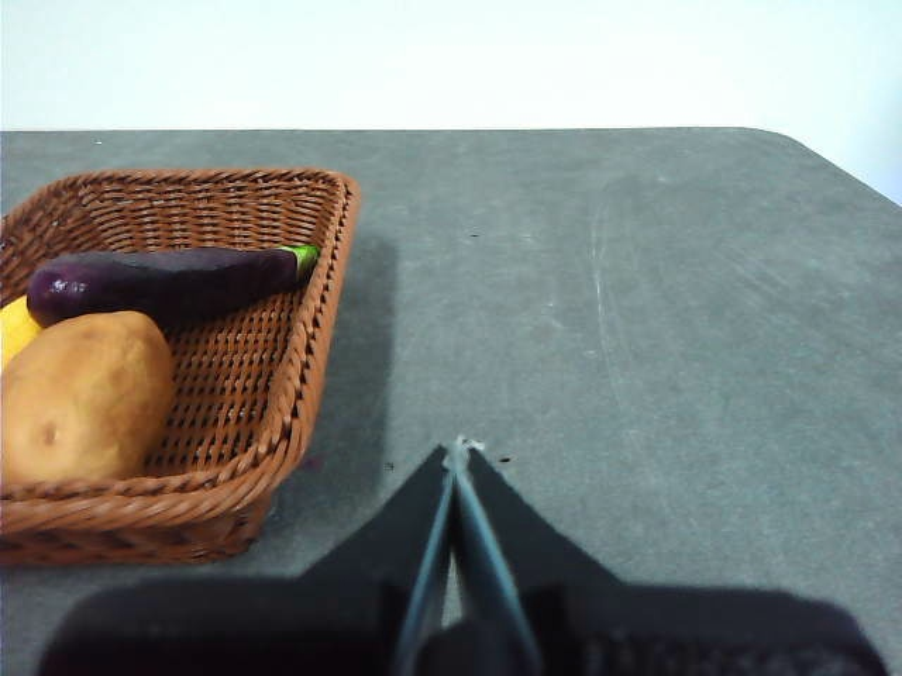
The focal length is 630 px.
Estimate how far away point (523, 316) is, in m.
0.401
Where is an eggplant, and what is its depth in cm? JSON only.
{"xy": [171, 282], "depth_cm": 31.0}
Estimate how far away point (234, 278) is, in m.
0.346
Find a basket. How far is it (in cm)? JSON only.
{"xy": [303, 372], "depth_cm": 24.5}
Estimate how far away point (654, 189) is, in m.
0.579
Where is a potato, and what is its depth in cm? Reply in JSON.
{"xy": [85, 399], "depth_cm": 22.8}
